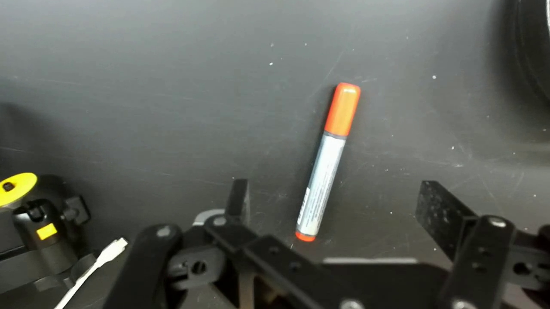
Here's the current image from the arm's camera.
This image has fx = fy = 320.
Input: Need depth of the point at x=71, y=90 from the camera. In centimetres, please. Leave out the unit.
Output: 23.9
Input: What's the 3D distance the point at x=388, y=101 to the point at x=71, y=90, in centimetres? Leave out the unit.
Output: 24.0
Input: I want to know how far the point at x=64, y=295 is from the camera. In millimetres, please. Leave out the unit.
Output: 299
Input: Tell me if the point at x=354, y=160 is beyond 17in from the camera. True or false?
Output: False
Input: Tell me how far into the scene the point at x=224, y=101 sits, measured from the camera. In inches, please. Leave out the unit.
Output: 9.5
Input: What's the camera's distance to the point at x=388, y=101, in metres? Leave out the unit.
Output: 0.240
